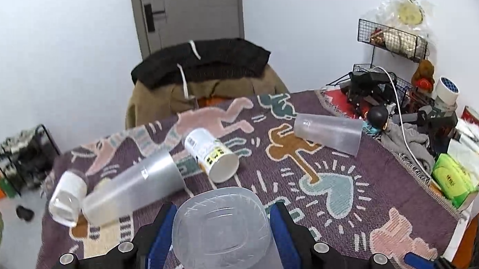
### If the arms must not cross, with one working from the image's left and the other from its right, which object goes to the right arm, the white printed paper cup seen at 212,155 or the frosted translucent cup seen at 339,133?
the frosted translucent cup

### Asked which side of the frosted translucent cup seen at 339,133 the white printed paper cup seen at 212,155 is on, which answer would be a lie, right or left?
right

